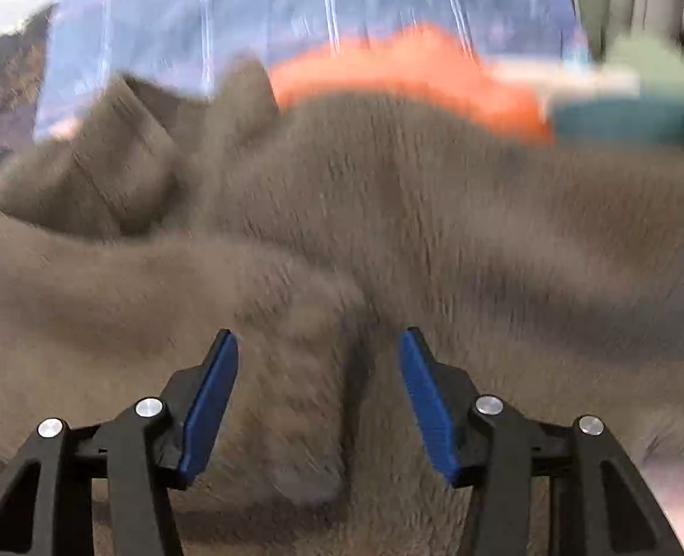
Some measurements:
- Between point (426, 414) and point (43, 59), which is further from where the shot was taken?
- I think point (43, 59).
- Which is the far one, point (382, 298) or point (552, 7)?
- The more distant is point (552, 7).
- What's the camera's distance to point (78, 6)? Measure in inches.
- Around 24.4 in.
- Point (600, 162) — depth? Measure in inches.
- The depth is 6.5 in.
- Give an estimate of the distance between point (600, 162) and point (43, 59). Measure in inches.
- I get 52.4 in.
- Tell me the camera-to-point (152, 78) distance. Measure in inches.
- Roughly 28.7 in.
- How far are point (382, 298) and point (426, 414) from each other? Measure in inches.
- It's about 3.7 in.
